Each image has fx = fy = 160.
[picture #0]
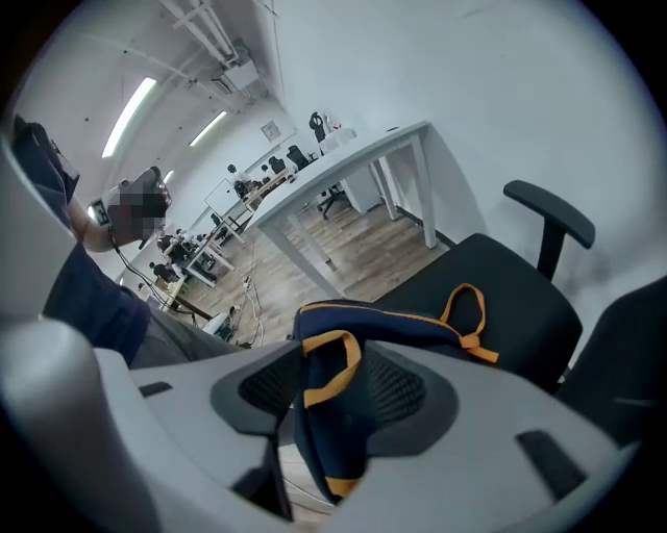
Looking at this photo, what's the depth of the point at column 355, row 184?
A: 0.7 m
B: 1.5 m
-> B
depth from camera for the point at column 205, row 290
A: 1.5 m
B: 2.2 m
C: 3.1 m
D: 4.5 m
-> C
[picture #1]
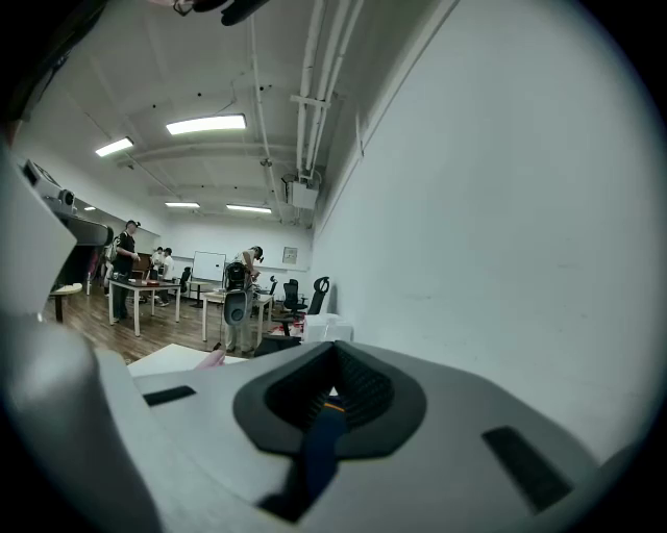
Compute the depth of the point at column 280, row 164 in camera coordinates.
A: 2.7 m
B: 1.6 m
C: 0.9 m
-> A
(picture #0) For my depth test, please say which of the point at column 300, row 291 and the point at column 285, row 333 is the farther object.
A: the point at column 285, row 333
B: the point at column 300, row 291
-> B
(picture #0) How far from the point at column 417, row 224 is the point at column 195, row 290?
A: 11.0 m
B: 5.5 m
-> B
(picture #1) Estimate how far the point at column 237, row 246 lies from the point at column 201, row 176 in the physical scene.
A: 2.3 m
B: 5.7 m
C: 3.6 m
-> A
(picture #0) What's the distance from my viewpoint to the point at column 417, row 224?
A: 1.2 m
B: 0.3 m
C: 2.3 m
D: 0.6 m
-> A
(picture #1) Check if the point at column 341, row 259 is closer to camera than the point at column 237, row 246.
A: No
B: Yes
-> B
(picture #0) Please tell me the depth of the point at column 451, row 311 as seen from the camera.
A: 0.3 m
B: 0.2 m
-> A
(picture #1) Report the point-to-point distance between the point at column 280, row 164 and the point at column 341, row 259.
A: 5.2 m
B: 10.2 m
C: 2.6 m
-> C
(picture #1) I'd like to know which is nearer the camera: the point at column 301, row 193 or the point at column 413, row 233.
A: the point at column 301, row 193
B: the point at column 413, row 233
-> B
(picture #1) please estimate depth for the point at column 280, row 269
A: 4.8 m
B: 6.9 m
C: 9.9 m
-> A
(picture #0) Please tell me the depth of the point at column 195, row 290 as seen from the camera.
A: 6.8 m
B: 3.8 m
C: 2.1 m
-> B
